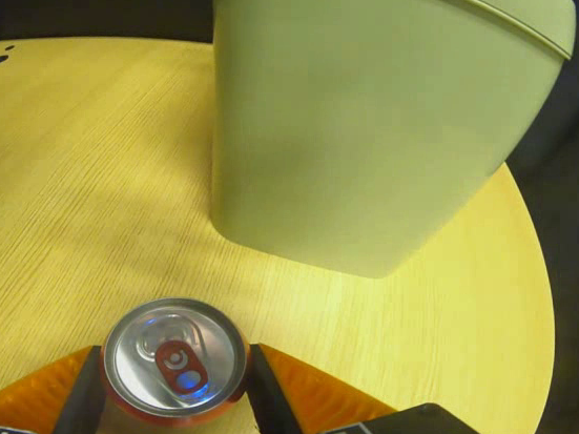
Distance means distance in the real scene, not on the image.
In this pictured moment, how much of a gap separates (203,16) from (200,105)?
0.259m

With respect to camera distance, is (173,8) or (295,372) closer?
(295,372)

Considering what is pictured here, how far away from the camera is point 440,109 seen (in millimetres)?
143

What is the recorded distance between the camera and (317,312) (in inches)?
9.45

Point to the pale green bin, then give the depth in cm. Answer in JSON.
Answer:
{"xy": [362, 107], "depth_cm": 15.2}

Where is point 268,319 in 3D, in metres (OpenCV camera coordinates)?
(-0.011, 0.081, 0.227)

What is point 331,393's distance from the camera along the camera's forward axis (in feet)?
0.354

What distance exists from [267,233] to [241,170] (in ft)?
0.209

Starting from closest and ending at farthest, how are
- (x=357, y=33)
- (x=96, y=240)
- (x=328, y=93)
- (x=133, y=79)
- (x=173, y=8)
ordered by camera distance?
(x=357, y=33) < (x=328, y=93) < (x=96, y=240) < (x=133, y=79) < (x=173, y=8)

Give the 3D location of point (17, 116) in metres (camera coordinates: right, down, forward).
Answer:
(-0.339, -0.156, 0.311)

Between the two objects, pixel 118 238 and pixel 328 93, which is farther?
pixel 118 238

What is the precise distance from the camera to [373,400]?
102 mm

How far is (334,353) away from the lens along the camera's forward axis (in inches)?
8.72

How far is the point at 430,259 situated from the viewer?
303 millimetres

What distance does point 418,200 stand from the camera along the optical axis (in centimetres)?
19.3

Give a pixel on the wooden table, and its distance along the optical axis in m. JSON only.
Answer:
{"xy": [5, 170], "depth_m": 0.251}

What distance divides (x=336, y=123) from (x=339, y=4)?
67 millimetres

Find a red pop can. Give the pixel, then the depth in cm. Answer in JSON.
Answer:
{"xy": [173, 358], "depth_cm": 11.7}

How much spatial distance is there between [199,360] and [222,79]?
6.05 inches

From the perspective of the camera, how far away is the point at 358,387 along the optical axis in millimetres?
209
